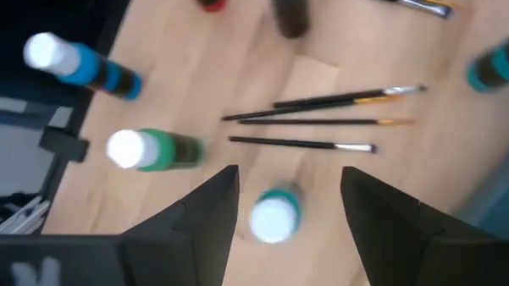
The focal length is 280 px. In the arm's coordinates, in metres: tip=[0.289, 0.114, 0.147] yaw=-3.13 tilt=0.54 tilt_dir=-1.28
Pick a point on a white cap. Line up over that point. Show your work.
White cap: at (273, 217)
Spot straight below the gripper: (306, 188)
Offset right in the image: about -0.017 m
Offset up in the image: about -0.017 m
Image right, in the arm's axes = (cos(yaw), sin(yaw)) = (cos(-3.13), sin(-3.13)) = (-1.000, -0.012)
Image up, in the arm's axes = (-sin(yaw), cos(yaw)) = (0.012, -1.000)
Move = offset right * image right + offset up * image up = -0.017 * (-1.000, -0.012) + (-0.017) * (0.012, -1.000) = (0.017, 0.017) m
New position = tip + move = (0.289, 0.114) + (0.017, 0.017) = (0.306, 0.131) m
Distance to move = sqrt(0.017^2 + 0.017^2) = 0.024 m
Lined up before moving (within 0.02 m)? 0.024 >= 0.02, so no
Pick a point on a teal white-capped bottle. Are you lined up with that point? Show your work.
Teal white-capped bottle: at (149, 150)
Spot straight below the gripper: (306, 188)
Offset right in the image: about -0.107 m
Offset up in the image: about 0.027 m
Image right, in the arm's axes = (cos(yaw), sin(yaw)) = (cos(-3.13), sin(-3.13)) = (-1.000, -0.012)
Image up, in the arm's axes = (-sin(yaw), cos(yaw)) = (0.012, -1.000)
Move = offset right * image right + offset up * image up = -0.107 * (-1.000, -0.012) + 0.027 * (0.012, -1.000) = (0.107, -0.026) m
New position = tip + move = (0.289, 0.114) + (0.107, -0.026) = (0.396, 0.088) m
Distance to move = sqrt(0.107^2 + (-0.026)^2) = 0.110 m
Lined up (within 0.02 m)? 0.110 >= 0.02, so no
